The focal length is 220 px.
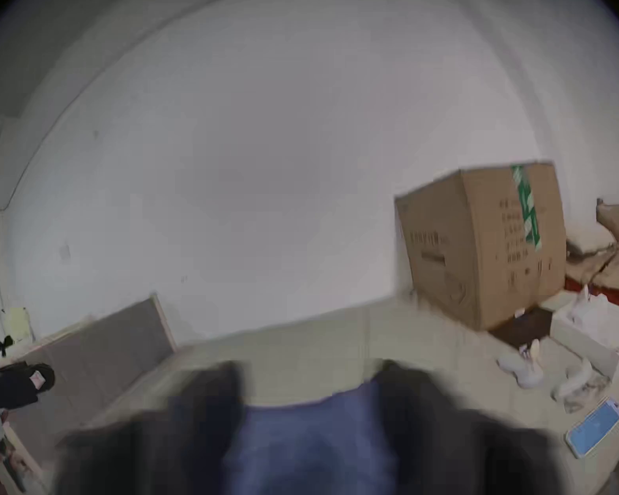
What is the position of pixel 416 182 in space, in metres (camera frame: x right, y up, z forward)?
(0.589, 0.374, 1.132)

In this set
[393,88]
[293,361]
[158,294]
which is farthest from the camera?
[158,294]

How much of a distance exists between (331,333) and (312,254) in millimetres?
426

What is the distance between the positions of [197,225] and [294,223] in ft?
1.876

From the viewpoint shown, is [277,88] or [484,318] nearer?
[484,318]

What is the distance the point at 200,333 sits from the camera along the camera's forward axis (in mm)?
1225

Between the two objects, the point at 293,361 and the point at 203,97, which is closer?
the point at 293,361

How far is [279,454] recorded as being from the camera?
33.8 centimetres

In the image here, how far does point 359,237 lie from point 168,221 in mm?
1138

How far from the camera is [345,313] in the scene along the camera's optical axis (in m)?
1.126

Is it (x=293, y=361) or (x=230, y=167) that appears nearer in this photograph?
(x=293, y=361)

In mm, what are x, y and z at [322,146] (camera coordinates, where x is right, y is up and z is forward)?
(71, 546, 1142)

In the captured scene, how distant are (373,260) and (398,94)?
101.6 cm

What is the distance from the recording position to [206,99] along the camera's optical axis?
1146mm

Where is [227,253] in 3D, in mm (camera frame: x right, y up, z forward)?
(-458, -30, 1199)

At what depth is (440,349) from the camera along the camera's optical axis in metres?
0.562

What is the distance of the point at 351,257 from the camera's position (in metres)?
1.173

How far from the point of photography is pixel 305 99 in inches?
44.21

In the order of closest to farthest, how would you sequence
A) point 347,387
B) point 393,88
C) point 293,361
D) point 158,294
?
1. point 347,387
2. point 293,361
3. point 393,88
4. point 158,294

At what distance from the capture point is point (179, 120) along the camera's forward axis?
3.813ft

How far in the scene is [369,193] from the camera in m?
1.150

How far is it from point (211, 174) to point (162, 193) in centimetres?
36.6

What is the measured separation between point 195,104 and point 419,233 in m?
1.518
